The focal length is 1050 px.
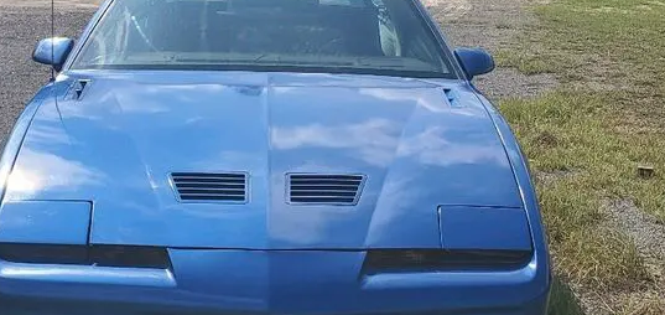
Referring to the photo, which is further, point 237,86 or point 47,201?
point 237,86

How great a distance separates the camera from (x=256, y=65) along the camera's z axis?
13.3 ft

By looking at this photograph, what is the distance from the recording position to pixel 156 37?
4.21m

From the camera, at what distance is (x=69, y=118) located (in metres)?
3.44

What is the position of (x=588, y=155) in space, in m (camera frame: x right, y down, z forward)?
(1.66, -0.01, 6.81)

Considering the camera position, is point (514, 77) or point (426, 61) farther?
point (514, 77)

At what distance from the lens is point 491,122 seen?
3555 mm

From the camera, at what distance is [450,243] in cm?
282

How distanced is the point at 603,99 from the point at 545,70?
1571 mm

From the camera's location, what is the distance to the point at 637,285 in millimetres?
4520

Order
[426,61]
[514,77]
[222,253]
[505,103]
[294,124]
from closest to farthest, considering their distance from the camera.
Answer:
[222,253] → [294,124] → [426,61] → [505,103] → [514,77]

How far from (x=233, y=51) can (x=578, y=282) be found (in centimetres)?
177

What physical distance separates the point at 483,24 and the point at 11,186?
38.7ft

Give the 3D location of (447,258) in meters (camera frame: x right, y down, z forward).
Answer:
(0.31, 0.27, 2.81)

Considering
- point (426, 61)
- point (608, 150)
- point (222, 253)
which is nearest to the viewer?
point (222, 253)

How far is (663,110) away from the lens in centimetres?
847

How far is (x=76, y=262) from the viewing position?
2.74 m

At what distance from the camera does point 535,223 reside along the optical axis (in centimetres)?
296

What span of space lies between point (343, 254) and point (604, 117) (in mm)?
5858

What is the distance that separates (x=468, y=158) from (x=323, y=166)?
0.47m

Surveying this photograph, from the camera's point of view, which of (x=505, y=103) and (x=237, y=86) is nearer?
(x=237, y=86)

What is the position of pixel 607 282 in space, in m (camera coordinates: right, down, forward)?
(1.18, 0.54, 4.53)

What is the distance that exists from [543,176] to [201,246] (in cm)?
392
